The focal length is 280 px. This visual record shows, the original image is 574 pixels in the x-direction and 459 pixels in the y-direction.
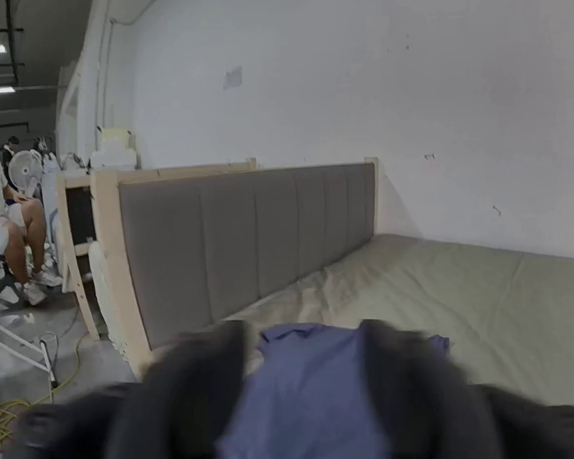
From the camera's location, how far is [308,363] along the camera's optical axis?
47.2cm

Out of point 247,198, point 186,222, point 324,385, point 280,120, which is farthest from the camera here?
point 280,120

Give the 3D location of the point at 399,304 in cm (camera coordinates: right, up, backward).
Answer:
(28.7, -20.0, -66.1)

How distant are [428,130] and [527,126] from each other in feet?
1.525

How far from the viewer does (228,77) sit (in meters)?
1.941

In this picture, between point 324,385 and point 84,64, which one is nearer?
point 324,385

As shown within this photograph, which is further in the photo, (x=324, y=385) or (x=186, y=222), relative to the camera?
(x=186, y=222)

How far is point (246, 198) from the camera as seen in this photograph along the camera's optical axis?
66.2cm

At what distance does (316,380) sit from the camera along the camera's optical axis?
43.7cm

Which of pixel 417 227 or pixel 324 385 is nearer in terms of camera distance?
pixel 324 385

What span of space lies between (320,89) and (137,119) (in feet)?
10.962

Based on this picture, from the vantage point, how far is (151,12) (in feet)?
9.739

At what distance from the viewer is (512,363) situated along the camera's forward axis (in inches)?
14.86

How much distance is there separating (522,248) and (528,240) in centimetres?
4.6

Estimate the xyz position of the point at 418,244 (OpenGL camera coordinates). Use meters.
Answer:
(0.571, -0.074, -1.108)

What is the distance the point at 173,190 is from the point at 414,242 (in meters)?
1.014

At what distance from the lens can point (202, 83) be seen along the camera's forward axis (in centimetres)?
220.4

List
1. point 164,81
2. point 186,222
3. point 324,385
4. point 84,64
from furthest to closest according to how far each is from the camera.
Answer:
point 84,64 > point 164,81 > point 186,222 > point 324,385

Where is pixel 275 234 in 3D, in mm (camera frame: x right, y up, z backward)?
(-31, -14, -748)

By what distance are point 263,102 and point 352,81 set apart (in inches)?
27.55

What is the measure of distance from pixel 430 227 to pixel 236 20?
2.086 metres

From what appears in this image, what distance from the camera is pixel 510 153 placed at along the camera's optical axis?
0.869 metres

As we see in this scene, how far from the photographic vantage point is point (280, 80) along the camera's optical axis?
1.611m
